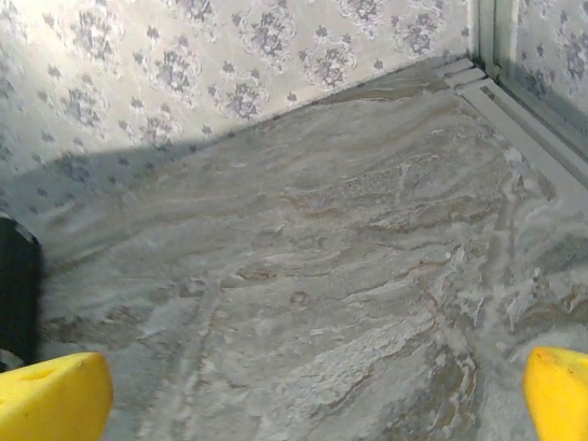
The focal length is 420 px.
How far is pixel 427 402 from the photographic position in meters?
0.26

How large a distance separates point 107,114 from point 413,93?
0.34m

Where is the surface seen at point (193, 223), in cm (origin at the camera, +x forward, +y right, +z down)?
(44.8, -10.5, 0.3)

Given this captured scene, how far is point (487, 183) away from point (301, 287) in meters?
0.19

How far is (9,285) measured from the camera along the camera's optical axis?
1.266ft

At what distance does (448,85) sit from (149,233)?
369mm

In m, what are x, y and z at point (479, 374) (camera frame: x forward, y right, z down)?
(0.265, 0.119, 0.099)

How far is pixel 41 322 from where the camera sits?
418mm

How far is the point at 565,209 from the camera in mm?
321

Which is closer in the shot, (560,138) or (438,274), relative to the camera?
(438,274)

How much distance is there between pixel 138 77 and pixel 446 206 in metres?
0.34

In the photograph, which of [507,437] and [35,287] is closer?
[507,437]

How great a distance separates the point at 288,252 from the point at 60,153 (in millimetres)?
305

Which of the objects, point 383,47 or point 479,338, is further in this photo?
point 383,47

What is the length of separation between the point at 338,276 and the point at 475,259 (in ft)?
0.36

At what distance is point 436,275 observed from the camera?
1.053 feet

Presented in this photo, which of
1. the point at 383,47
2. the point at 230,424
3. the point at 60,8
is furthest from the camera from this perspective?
the point at 383,47

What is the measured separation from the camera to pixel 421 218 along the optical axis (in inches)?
14.19

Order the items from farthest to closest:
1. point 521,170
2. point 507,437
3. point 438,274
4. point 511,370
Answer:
point 521,170
point 438,274
point 511,370
point 507,437

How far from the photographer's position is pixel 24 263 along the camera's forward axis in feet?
1.38

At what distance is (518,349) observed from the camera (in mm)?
267

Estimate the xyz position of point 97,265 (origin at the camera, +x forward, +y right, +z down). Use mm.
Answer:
(448, -204, 47)

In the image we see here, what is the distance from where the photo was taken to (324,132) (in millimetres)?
473
